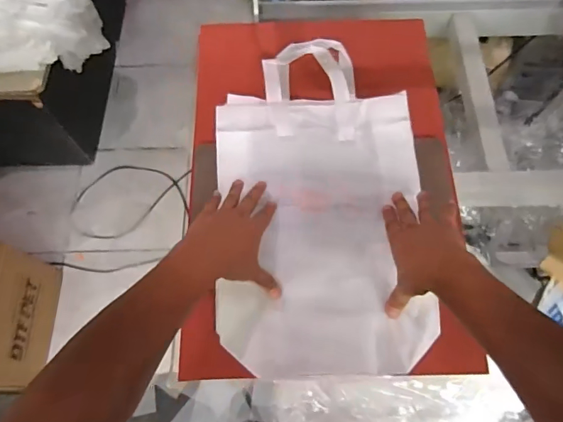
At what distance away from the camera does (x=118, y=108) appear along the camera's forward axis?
1784 millimetres

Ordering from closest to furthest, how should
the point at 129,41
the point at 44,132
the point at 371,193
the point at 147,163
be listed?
the point at 371,193, the point at 44,132, the point at 147,163, the point at 129,41

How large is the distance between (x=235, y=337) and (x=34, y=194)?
126.1 centimetres

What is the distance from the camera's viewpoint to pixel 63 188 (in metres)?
1.529

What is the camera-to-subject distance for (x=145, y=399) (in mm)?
1297

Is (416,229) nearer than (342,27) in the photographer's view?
Yes

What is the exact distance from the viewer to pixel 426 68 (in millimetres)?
725

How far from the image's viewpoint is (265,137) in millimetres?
655

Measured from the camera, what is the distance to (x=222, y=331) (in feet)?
1.827

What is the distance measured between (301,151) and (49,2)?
0.931m

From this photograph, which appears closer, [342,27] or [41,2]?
[342,27]

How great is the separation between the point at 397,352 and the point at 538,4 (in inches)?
34.08

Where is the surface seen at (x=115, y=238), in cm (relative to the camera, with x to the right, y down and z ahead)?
(-59.8, 9.9, 155.2)

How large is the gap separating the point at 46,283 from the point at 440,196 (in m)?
1.247

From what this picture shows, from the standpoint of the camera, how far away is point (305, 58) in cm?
72.2

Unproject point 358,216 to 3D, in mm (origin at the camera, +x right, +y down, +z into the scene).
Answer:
(112, 9, 626)

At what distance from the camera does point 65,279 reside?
1479 millimetres

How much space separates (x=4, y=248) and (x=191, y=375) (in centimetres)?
88.7

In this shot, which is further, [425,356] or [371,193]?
[371,193]

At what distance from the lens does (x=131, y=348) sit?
1.203 feet

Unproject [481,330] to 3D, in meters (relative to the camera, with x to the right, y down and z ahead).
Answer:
(0.194, 0.116, 0.417)

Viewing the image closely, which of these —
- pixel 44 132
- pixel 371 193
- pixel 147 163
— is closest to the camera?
pixel 371 193

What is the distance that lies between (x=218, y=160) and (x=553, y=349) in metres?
0.475
